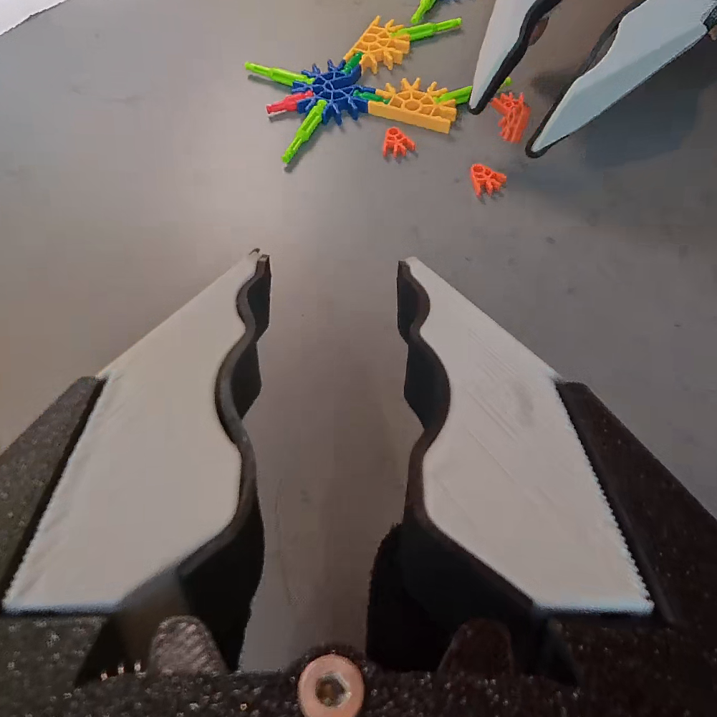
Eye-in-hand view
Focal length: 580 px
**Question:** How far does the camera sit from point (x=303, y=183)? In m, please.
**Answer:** Around 0.232 meters

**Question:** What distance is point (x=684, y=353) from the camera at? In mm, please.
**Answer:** Around 189 millimeters

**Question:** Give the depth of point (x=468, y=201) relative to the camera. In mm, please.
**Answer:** Around 224 millimeters

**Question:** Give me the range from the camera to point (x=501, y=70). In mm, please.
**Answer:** Around 210 millimeters

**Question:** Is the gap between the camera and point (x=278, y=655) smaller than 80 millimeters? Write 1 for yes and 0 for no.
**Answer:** 0

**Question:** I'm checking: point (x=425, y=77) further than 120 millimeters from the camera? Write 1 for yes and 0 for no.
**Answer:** 1

